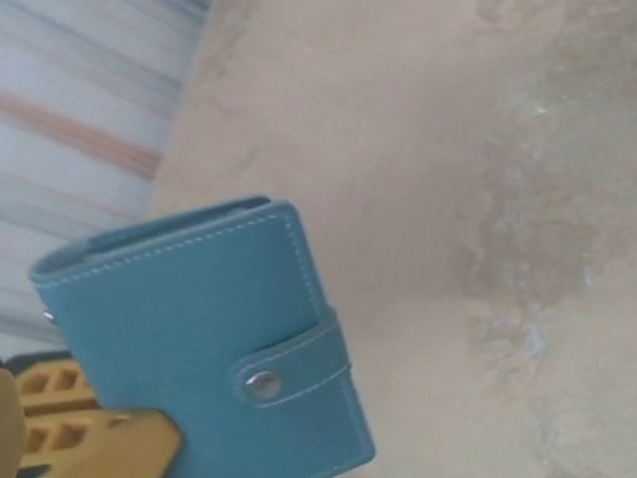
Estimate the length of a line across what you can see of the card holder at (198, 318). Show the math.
Physical span ≈ 7.8 cm
Edge pixels: (99, 398), (333, 311)
Span in the image = √((333 − 99)² + (398 − 311)²) = 250 px
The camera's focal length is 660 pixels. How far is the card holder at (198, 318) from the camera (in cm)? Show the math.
Distance = focal length × physical span / span in the image = 660 × 7.8 / 250 = 20.6 cm
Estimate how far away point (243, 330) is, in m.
0.195
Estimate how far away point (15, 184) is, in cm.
74.4
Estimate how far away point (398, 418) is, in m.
0.387
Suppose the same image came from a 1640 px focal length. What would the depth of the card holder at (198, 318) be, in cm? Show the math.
Distance = focal length × physical span / span in the image = 1640 × 7.8 / 250 = 51.2 cm
